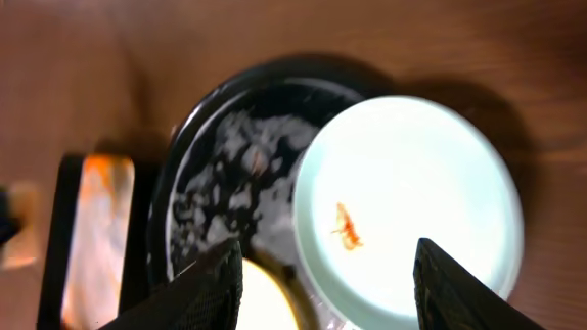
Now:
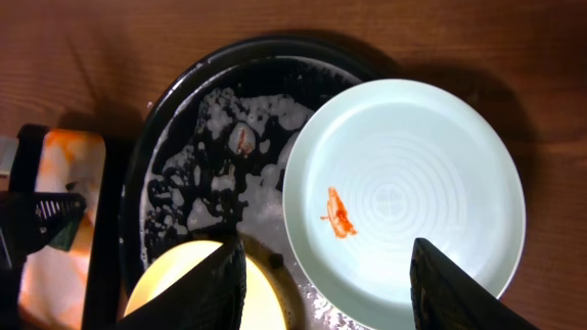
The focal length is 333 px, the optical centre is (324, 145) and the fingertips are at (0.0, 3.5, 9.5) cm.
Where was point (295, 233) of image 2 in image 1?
[305, 245]
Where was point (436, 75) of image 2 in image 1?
[434, 89]
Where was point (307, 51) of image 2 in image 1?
[312, 73]
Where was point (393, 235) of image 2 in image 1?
[398, 246]
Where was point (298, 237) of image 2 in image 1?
[308, 249]
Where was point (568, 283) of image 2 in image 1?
[573, 292]
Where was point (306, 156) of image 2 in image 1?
[314, 172]
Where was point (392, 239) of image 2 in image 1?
[396, 250]
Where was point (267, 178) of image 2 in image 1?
[279, 193]
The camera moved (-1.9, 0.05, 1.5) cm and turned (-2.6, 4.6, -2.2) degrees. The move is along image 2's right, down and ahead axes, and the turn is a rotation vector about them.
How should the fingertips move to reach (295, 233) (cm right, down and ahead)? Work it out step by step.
Match in image 1: (305, 245)
Lens distortion: small
Without the rotation = (305, 245) rotated by (2.6, -4.6, 2.2) degrees = (275, 228)
Parallax in x = 275 − 295 = -20 px
Pixels from centre = 275 − 324 = -49 px
Depth = (focal length × move right − pixels from centre × move ahead) ÷ parallax = (333 × (-1.9) − (-49) × 1.5) ÷ (-20) = (-632.7 − (-73.5)) ÷ (-20) = -559.2 ÷ (-20) = 28.0 cm
Right of the camera = (x − centre x) × depth ÷ focal length = (295 − 324) × 28.0 ÷ 333 = -2.4 cm
Down from the camera = (y − centre y) × depth ÷ focal length = (233 − 145) × 28.0 ÷ 333 = 7.4 cm
Offset = (right, down, depth) − fingertips = (-2.4, 7.4, 28.0) − (0.0, 3.5, 9.5) = (-2.4, 3.9, 18.5) cm
Between the fingers? no
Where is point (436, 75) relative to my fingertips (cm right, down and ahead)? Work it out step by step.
Match in image 1: (434, 89)
Lens distortion: small
Without the rotation = (434, 89) rotated by (2.6, -4.6, 2.2) degrees = (408, 79)
Parallax in x = 408 − 436 = -28 px
Pixels from centre = 408 − 324 = 84 px
Depth = (focal length × move right − pixels from centre × move ahead) ÷ parallax = (333 × (-1.9) − 84 × 1.5) ÷ (-28) = (-632.7 − 126) ÷ (-28) = -758.7 ÷ (-28) = 27.1 cm
Right of the camera = (x − centre x) × depth ÷ focal length = (436 − 324) × 27.1 ÷ 333 = 9.1 cm
Down from the camera = (y − centre y) × depth ÷ focal length = (75 − 145) × 27.1 ÷ 333 = -5.7 cm
Offset = (right, down, depth) − fingertips = (9.1, -5.7, 27.1) − (0.0, 3.5, 9.5) = (9.1, -9.2, 17.6) cm
Between the fingers? no
